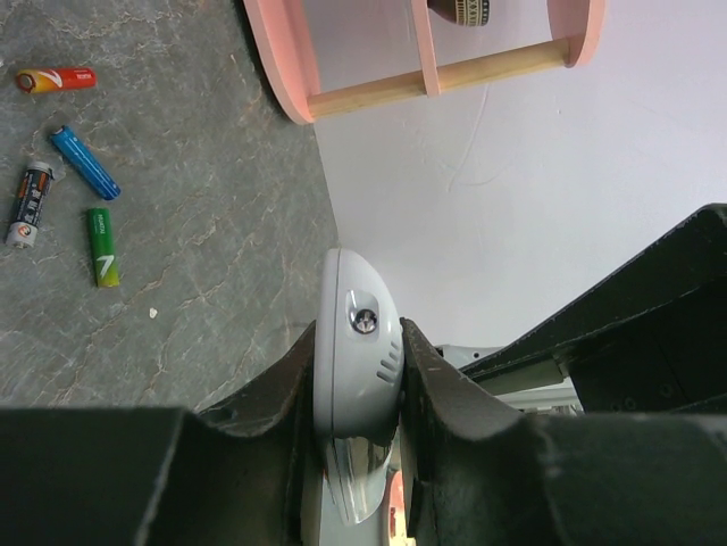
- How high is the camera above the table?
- 19.5cm
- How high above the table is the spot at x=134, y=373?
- 0.0cm
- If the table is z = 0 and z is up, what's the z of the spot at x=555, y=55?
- 32.9cm
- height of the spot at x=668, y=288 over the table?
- 25.5cm
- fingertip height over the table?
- 15.9cm
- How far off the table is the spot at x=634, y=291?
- 24.7cm
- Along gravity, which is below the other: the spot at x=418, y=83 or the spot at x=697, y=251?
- the spot at x=418, y=83
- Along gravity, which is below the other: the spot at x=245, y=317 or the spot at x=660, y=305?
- the spot at x=245, y=317
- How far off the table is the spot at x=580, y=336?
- 23.0cm
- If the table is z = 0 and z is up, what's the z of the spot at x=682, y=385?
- 26.0cm
